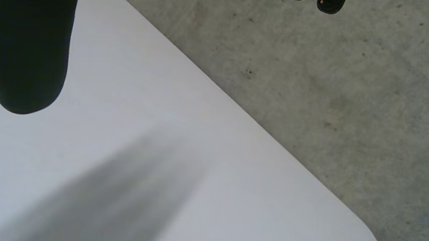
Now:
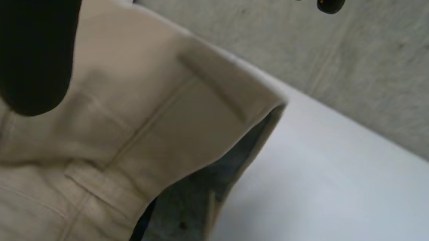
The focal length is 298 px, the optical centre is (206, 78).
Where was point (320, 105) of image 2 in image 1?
[172, 47]
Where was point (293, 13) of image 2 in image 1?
out of view
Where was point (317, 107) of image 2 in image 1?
[170, 47]
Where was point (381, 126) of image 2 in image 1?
[210, 70]
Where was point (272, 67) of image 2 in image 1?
[144, 8]
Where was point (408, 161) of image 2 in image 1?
[218, 95]
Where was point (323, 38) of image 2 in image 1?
out of view
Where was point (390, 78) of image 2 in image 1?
[223, 36]
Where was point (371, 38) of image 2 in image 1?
[218, 3]
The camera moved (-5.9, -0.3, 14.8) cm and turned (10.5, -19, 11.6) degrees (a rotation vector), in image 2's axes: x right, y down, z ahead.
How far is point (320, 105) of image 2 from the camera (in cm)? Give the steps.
In image 1: (172, 47)
Lens distortion: small
Without the rotation = (172, 47) rotated by (-10.5, 19, -11.6) degrees = (272, 99)
Shift in x = 272 - 320 = -48 px
Pixels from centre = 272 - 206 = 66 px
Depth = (focal length * move right - pixels from centre * move ahead) / shift = (298 * (-5.9) - 66 * 14.8) / (-48) = (-1758.2 - 976.8) / (-48) = -2735 / (-48) = 57.0 cm
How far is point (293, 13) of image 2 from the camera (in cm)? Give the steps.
In image 1: out of view, so can't triangulate
Depth by eye: about 59.7 cm
